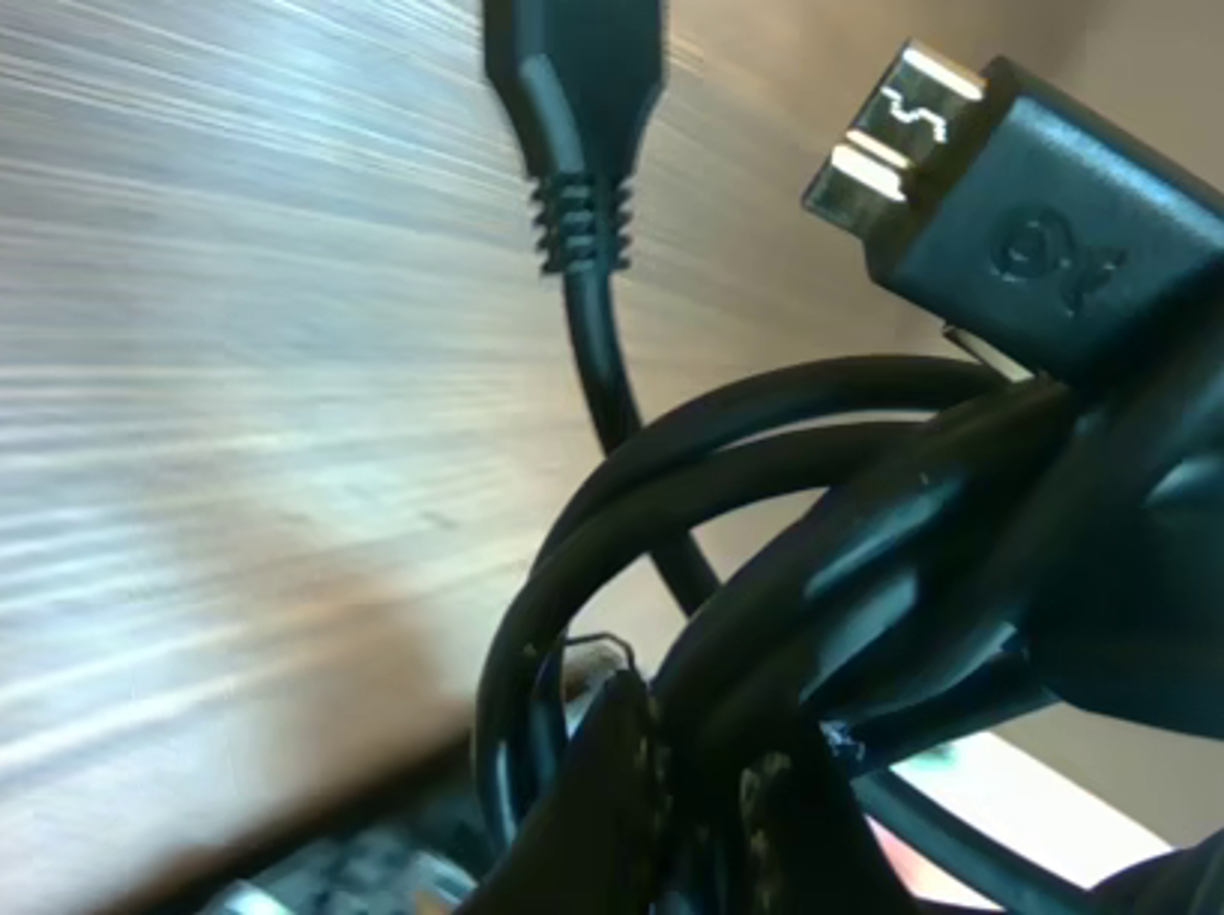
The estimated width of the plug at pixel (x=1033, y=225) is 2.1 cm.
In the real world, the longest dimension of the plug at pixel (x=1033, y=225) is about 3.2 cm.
